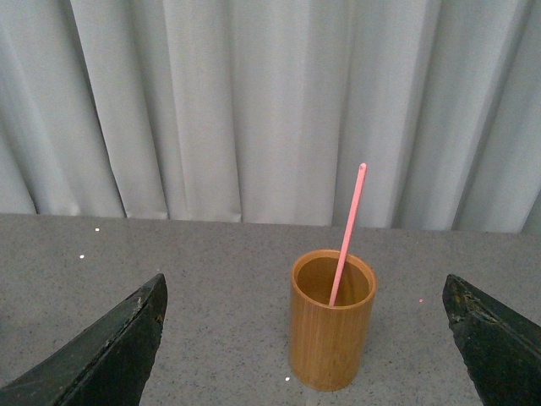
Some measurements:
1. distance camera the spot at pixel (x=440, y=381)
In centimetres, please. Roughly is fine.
37 cm
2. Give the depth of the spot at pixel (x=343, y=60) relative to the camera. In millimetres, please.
507 mm
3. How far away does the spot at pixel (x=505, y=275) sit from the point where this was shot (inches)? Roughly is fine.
20 in
